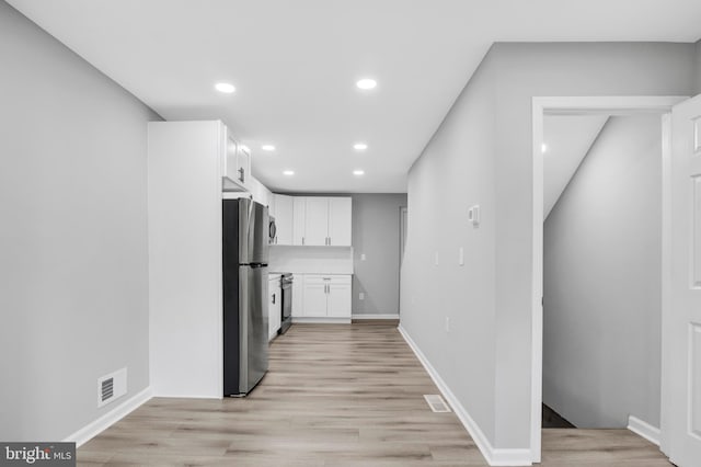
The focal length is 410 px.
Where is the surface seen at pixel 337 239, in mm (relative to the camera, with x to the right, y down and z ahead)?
(-237, 113, 7715)

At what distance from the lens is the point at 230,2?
2025 millimetres

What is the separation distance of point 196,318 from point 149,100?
183cm

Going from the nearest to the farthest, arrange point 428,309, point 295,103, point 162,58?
point 162,58 → point 295,103 → point 428,309

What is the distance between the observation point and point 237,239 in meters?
3.52

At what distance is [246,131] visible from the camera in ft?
13.6

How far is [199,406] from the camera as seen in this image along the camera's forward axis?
3275 mm

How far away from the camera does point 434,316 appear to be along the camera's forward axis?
4074 millimetres

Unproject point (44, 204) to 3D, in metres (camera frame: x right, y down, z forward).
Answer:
(-1.72, -0.16, 2.31)

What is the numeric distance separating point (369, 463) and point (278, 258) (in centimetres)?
586

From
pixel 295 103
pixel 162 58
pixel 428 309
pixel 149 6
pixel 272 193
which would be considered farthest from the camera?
pixel 272 193

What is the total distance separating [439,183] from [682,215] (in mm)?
1946

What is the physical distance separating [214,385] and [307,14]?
114 inches

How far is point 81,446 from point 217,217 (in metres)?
1.81

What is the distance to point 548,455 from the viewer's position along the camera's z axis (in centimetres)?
241

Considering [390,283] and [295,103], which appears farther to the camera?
[390,283]

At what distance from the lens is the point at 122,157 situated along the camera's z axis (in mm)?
3098

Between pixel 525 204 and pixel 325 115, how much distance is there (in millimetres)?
1996

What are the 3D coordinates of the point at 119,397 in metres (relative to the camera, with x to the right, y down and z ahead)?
(-1.69, 1.20, 3.01)

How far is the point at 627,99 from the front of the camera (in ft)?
7.84

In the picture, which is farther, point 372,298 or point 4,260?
point 372,298

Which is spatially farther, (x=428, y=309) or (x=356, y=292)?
(x=356, y=292)

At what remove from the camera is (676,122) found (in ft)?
7.68
